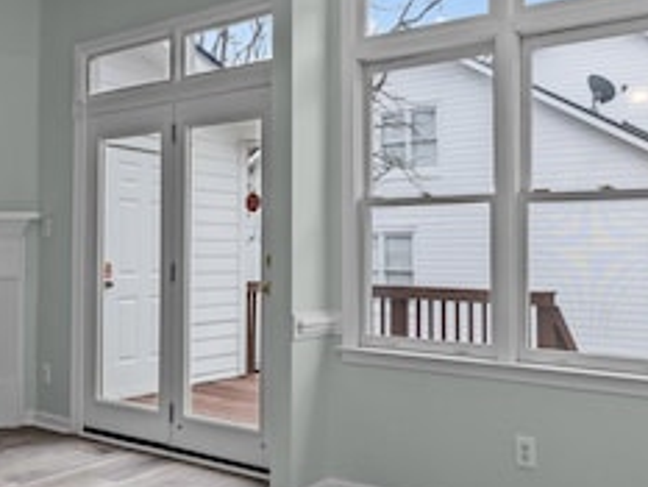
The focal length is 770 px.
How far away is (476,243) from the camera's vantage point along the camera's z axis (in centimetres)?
351

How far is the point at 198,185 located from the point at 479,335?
187 centimetres

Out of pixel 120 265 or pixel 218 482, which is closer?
pixel 218 482

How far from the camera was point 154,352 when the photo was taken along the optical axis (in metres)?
4.63

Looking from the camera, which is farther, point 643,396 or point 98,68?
point 98,68

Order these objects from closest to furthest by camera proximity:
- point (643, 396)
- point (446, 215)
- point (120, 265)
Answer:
point (643, 396), point (446, 215), point (120, 265)

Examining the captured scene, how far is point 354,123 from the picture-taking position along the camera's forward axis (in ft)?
12.4

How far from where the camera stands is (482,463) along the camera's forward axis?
3369mm

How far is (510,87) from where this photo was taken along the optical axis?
3358 millimetres

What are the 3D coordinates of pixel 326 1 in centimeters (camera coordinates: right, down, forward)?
(1, -119, 382)

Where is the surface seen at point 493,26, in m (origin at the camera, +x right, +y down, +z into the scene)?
(0.73, -0.93, 3.38)

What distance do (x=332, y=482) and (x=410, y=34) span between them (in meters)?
2.18

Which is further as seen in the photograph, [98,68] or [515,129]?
[98,68]

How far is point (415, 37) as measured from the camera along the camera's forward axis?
359 cm

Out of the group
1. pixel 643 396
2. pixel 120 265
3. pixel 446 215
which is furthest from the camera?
pixel 120 265

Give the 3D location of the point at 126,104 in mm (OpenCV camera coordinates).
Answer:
(-1211, -846, 4697)

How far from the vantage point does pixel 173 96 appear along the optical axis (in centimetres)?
447

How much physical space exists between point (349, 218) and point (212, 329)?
1242mm

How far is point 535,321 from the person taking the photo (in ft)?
10.9

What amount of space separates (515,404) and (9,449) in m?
2.98

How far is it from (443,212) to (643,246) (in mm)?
880

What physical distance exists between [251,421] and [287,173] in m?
1.43

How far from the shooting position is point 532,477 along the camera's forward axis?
10.6 ft
